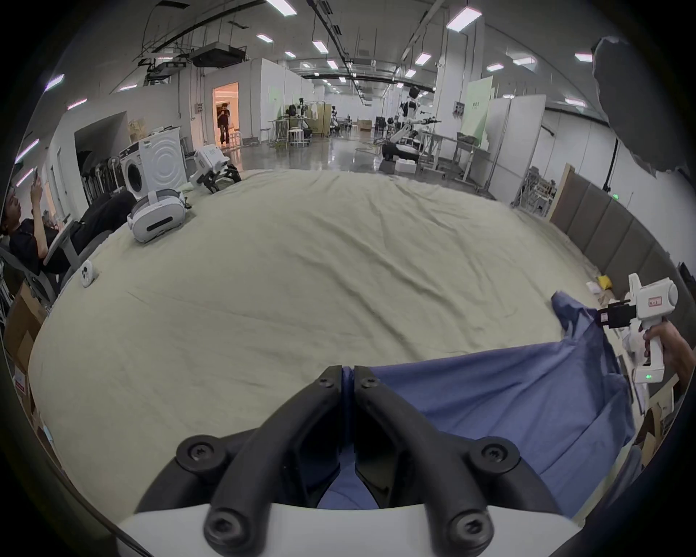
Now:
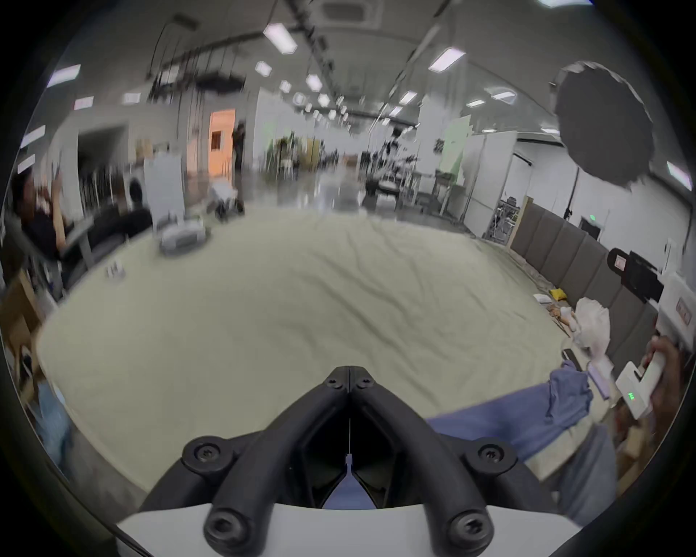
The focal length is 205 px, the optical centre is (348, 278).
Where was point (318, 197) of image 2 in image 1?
[332, 164]
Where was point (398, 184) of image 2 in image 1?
[416, 148]
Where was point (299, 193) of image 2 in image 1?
[312, 161]
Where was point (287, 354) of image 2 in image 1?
[271, 410]
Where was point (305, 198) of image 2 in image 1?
[318, 167]
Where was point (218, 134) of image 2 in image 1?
[222, 108]
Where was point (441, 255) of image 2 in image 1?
[486, 226]
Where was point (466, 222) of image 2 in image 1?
[492, 190]
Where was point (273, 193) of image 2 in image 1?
[284, 163]
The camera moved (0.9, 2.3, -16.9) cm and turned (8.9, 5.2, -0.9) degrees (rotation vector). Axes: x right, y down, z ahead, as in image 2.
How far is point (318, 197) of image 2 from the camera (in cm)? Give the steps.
In image 1: (332, 164)
Lens distortion: too large to triangulate
Estimated depth ≈ 354.5 cm
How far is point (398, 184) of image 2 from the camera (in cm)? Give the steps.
In image 1: (416, 148)
Lens distortion: too large to triangulate
Estimated depth ≈ 388.2 cm
